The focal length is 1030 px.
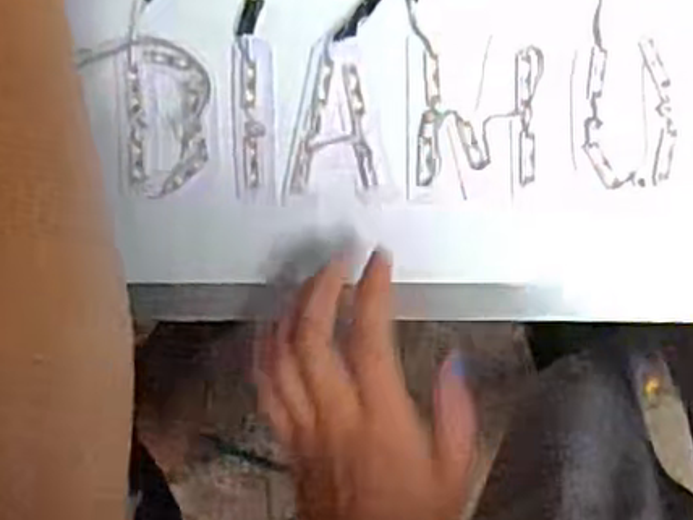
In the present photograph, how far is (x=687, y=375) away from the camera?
0.597 meters

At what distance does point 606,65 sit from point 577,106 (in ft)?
0.076

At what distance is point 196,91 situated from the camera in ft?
1.705

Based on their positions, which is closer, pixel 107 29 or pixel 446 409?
pixel 446 409

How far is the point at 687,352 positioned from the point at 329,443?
0.266m

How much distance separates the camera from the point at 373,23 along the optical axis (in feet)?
1.637

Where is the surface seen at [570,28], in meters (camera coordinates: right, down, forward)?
(0.106, -0.110, 0.482)

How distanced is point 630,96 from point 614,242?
69mm

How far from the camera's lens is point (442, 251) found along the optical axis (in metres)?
0.507

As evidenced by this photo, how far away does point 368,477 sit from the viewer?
0.449m

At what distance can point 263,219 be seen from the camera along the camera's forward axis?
52.2 centimetres

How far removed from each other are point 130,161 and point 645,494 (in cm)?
30.9

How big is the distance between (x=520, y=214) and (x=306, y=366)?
0.425 feet

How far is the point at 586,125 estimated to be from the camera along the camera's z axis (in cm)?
48.6

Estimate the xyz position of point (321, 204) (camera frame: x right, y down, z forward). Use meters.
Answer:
(-0.012, -0.028, 0.517)

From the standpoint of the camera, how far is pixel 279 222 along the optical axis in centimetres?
52.1

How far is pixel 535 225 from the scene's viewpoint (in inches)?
19.53

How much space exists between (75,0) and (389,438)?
0.268 meters

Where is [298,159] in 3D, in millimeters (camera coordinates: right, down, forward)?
(-24, -50, 516)
